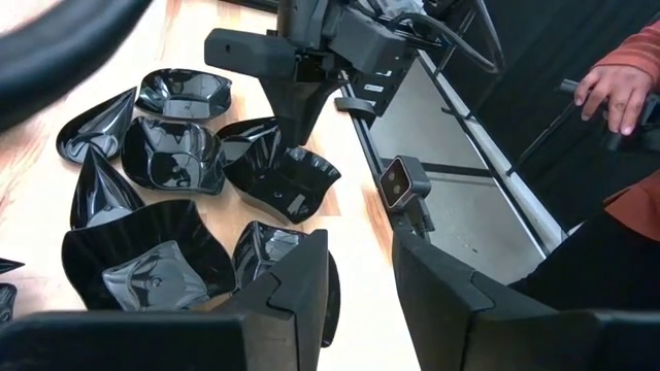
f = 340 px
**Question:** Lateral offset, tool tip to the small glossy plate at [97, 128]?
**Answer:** left 22.2 cm

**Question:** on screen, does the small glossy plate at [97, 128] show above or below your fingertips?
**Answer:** above

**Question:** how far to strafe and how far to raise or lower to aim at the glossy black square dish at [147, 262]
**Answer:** left 14.9 cm, then down 8.1 cm

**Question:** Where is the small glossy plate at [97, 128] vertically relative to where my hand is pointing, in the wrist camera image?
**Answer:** up 0.5 cm

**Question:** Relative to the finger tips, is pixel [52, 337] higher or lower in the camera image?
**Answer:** lower

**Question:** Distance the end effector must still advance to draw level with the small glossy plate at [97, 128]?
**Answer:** about 20.1 cm

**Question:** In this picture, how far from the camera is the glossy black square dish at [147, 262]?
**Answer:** about 24.8 cm

